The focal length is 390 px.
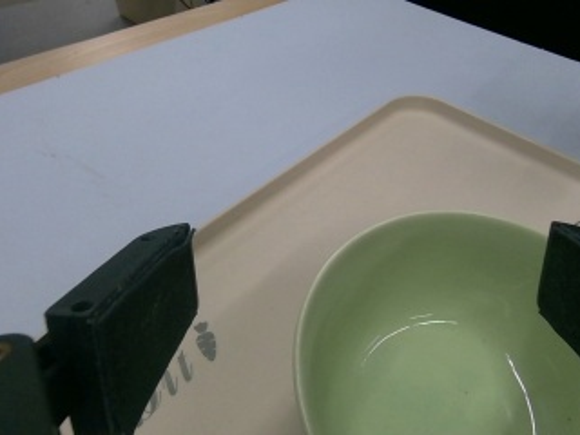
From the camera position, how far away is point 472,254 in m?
0.16

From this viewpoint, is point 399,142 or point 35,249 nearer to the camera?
point 35,249

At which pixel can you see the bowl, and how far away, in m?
(430, 345), 0.179 m

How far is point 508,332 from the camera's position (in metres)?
0.16

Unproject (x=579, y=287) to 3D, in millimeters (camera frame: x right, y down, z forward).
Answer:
(62, 15, 78)

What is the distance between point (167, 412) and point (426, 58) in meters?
0.38

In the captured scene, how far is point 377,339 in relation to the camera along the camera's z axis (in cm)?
18.2

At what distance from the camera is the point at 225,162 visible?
0.27m

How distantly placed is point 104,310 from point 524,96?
1.281ft

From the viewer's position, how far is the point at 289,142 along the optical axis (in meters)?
0.29

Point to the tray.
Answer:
(446, 154)

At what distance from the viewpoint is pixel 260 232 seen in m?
0.23

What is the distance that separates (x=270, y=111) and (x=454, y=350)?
22.2 centimetres

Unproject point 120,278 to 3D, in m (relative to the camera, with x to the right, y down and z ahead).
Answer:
(-0.029, 0.010, 0.070)

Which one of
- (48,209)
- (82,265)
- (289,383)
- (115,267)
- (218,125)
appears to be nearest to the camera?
(115,267)

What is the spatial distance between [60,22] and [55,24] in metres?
0.02

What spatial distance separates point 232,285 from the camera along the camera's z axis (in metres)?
0.20

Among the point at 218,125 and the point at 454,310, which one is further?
the point at 218,125

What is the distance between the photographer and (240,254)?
0.22m
